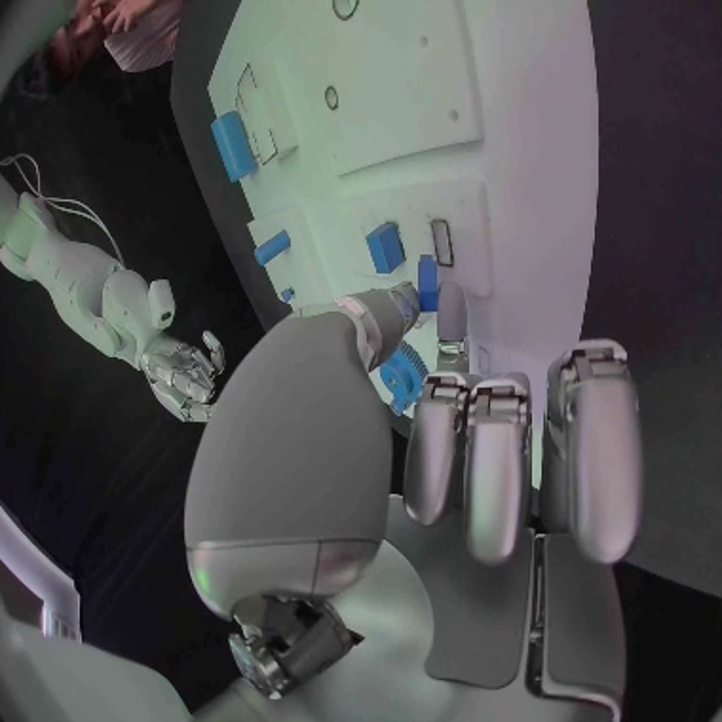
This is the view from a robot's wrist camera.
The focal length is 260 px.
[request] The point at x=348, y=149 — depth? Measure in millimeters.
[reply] I'd say 141 mm.
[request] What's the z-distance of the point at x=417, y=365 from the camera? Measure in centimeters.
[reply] Approximately 21.4 cm.
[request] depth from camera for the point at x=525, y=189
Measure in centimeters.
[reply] Roughly 9.1 cm from the viewpoint.
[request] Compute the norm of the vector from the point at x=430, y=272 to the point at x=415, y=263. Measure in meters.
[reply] Best guess: 0.026 m.
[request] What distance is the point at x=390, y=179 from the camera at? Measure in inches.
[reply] Depth: 5.6 in.
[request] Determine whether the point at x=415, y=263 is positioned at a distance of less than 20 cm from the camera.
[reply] Yes.
